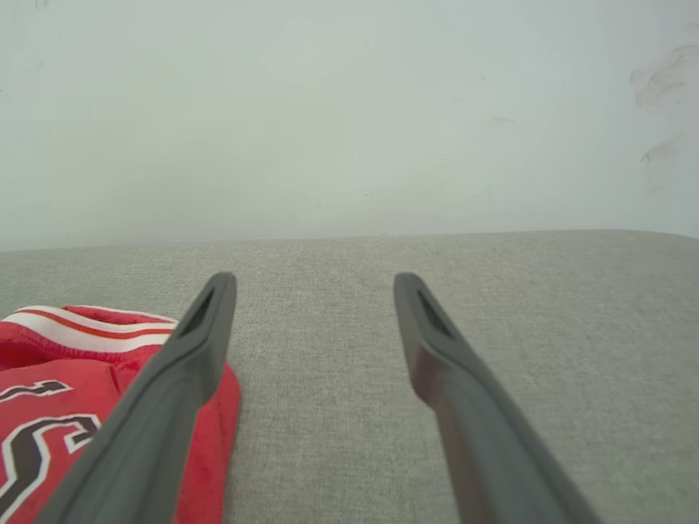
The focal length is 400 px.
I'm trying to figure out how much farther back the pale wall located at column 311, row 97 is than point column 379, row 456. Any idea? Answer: 0.299 m
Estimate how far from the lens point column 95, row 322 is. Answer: 0.204 m
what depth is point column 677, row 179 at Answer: 0.547 m
